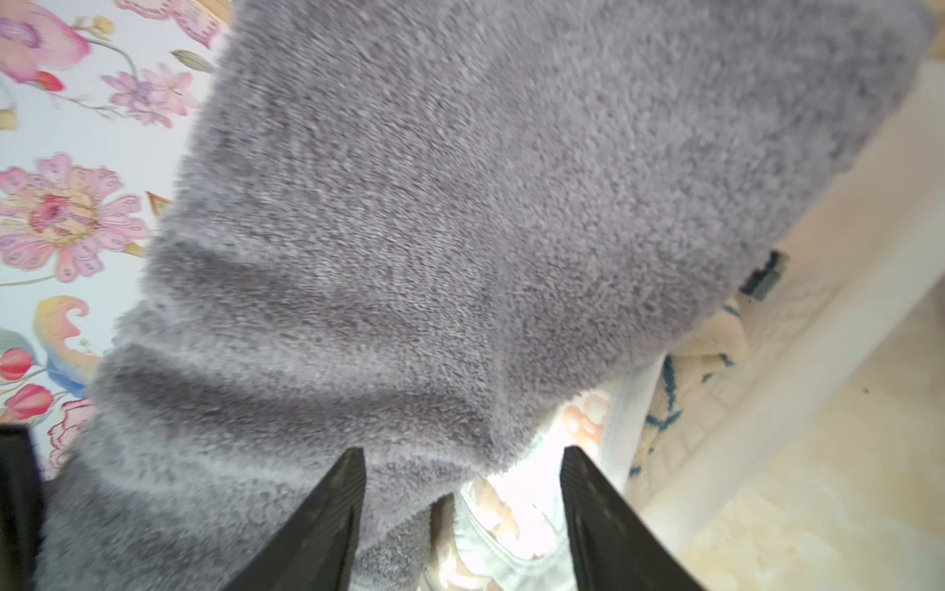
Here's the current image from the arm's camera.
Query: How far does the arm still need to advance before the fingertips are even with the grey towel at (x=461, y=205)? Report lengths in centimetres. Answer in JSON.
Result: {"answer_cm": 6.8}
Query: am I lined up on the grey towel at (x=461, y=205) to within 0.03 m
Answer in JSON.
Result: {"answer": false}
